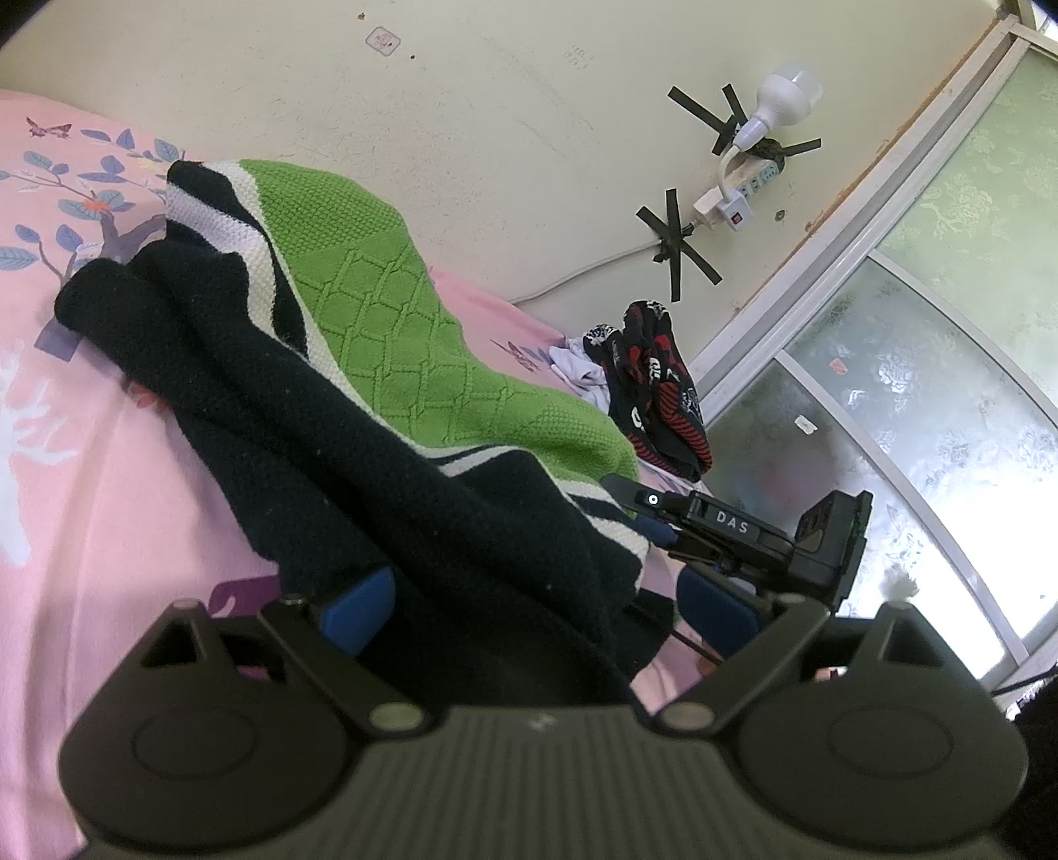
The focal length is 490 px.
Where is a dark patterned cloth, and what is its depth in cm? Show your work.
Location: (655, 410)
Edge pixels: (624, 325), (680, 476)
Span in the image = √((680 - 624)² + (476 - 325)²) = 161 px
Physical span ≈ 19.1 cm
Depth = focal length × physical span / span in the image = 490 × 19.1 / 161 = 58.1 cm
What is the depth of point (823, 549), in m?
0.256
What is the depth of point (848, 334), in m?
0.680
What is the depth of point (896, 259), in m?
0.635
